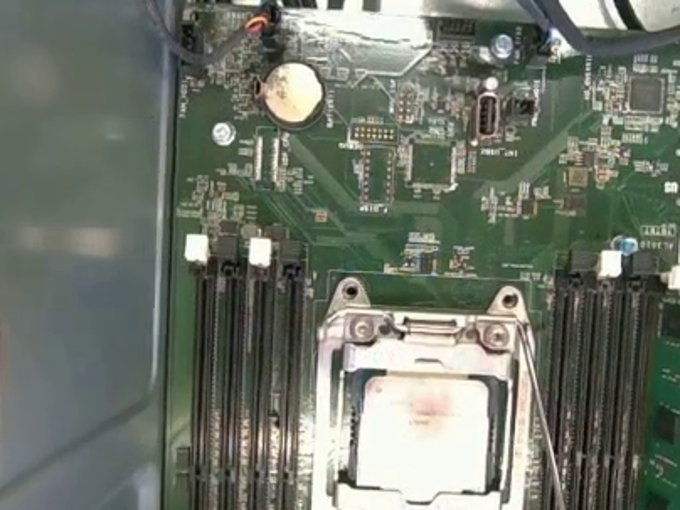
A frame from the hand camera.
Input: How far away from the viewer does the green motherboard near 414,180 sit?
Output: 23.3cm
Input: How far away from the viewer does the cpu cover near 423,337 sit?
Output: 22.7cm
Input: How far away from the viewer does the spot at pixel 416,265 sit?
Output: 23.3cm
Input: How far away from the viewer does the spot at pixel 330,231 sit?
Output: 23.4cm
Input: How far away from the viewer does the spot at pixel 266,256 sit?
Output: 21.8cm
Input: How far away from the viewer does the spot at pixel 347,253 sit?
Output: 23.4cm
